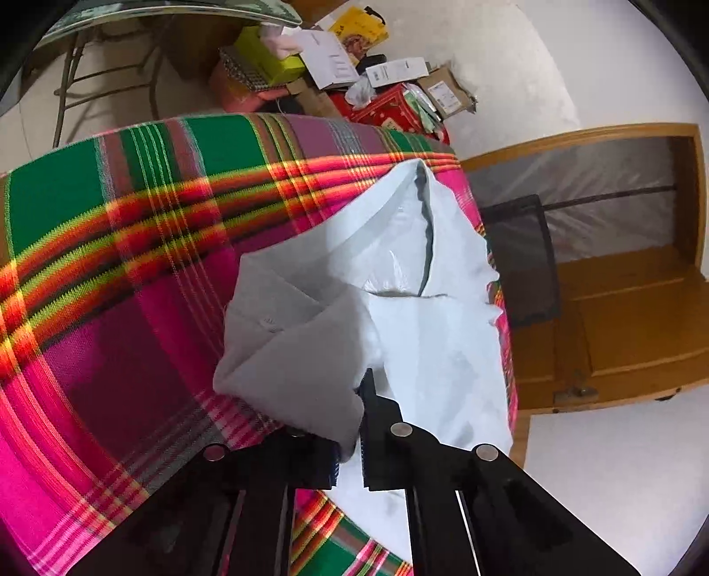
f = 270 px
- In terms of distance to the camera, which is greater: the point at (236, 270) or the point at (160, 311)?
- The point at (236, 270).
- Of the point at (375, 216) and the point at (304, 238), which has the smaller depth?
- The point at (304, 238).
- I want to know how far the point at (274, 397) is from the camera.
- 8.9 centimetres.
